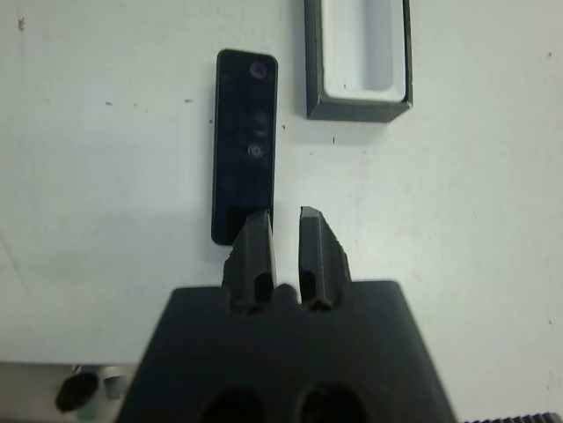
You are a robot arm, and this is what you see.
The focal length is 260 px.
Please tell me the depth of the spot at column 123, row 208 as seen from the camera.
12.5 centimetres

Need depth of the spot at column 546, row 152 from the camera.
17.0 centimetres

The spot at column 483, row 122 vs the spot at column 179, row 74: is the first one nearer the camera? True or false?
False

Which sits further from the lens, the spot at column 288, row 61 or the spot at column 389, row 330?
The spot at column 288, row 61

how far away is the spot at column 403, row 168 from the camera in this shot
15.1 centimetres

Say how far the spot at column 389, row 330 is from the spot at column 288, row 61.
14.1 centimetres

